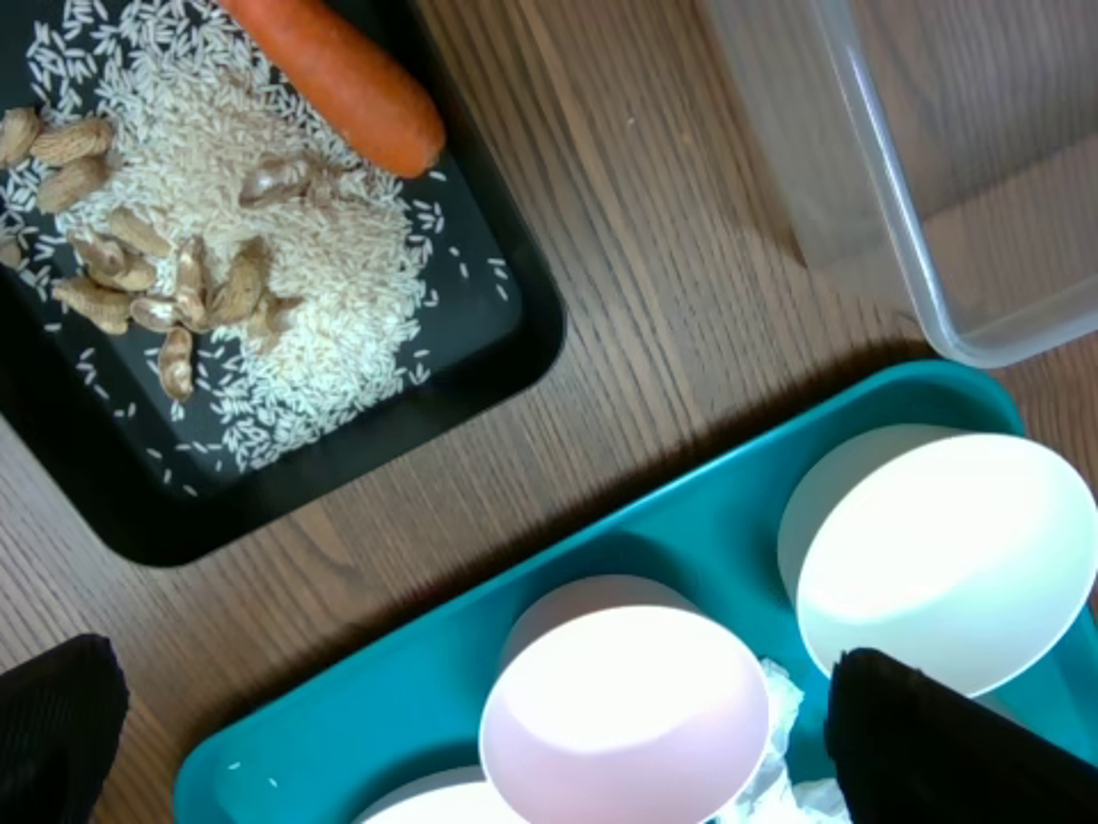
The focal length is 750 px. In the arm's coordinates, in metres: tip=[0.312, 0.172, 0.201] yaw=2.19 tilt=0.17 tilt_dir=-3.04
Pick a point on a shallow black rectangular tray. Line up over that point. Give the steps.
Shallow black rectangular tray: at (499, 323)
Spot straight below the gripper: (432, 338)
Gap right in the picture: about 0.026 m
Gap up in the picture: about 0.006 m
Picture right, in the arm's axes = (cos(yaw), sin(yaw)) = (cos(2.19), sin(2.19)) = (-0.580, 0.814)
Picture up, in the arm's axes = (-sin(yaw), cos(yaw)) = (-0.814, -0.580)
Move = gap right * picture right + gap up * picture up = 0.026 * (-0.580, 0.814) + 0.006 * (-0.814, -0.580) = (-0.020, 0.018) m
Goal = tip + move = (0.312, 0.172) + (-0.020, 0.018) = (0.292, 0.190) m
Distance to move = sqrt((-0.020)^2 + 0.018^2) = 0.027 m
Already lined up (within 0.02 m)? 0.027 >= 0.02, so no
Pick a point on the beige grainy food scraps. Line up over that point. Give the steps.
Beige grainy food scraps: at (181, 255)
Spot straight below the gripper: (432, 338)
Gap right in the picture: about -0.089 m
Gap up in the picture: about 0.033 m
Picture right, in the arm's axes = (cos(yaw), sin(yaw)) = (cos(2.19), sin(2.19)) = (-0.580, 0.814)
Picture up, in the arm's axes = (-sin(yaw), cos(yaw)) = (-0.814, -0.580)
Move = gap right * picture right + gap up * picture up = -0.089 * (-0.580, 0.814) + 0.033 * (-0.814, -0.580) = (0.025, -0.092) m
Goal = tip + move = (0.312, 0.172) + (0.025, -0.092) = (0.337, 0.080) m
Distance to move = sqrt(0.025^2 + (-0.092)^2) = 0.095 m
Already lined up (within 0.02 m)? 0.095 >= 0.02, so no
